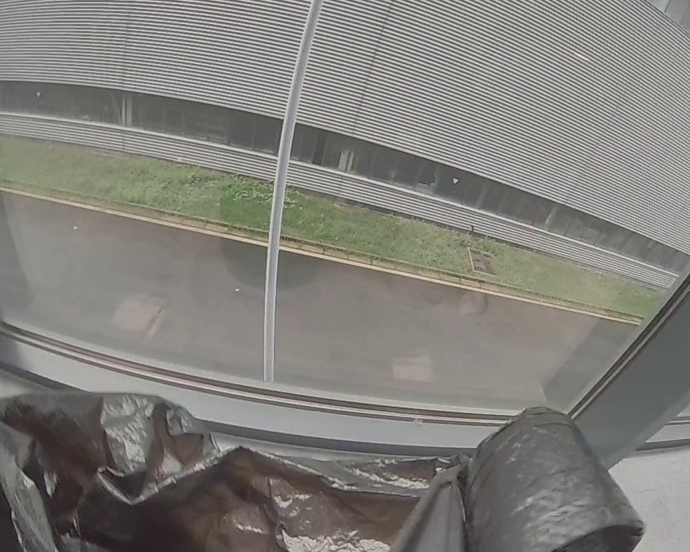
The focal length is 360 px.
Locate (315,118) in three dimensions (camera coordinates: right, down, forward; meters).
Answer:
(-0.041, -0.182, 0.412)

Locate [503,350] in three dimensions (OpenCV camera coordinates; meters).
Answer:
(0.288, 0.141, 0.611)

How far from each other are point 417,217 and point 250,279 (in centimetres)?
26.5

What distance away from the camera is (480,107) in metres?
0.38

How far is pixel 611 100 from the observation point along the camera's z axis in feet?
1.11

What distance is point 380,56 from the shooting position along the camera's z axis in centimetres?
36.2

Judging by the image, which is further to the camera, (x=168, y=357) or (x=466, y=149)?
(x=168, y=357)

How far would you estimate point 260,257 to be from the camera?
53.5 centimetres

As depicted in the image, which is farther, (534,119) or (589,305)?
(589,305)

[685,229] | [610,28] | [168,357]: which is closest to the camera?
[610,28]

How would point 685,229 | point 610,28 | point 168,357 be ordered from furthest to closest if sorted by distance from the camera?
point 168,357 → point 685,229 → point 610,28

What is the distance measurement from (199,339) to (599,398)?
833 mm

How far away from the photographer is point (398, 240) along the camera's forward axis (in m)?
0.50

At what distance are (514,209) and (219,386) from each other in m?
0.63

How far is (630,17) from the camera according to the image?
27.7cm

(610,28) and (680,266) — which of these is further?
(680,266)

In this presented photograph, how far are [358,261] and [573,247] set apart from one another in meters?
0.33

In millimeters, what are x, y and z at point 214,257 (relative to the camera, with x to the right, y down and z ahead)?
(-192, -27, 539)

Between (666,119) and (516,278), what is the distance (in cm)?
33.1

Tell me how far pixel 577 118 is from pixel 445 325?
15.02 inches

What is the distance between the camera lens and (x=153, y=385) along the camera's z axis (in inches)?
27.52

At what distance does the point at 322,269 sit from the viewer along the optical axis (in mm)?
538

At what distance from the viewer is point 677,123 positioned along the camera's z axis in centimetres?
32.9
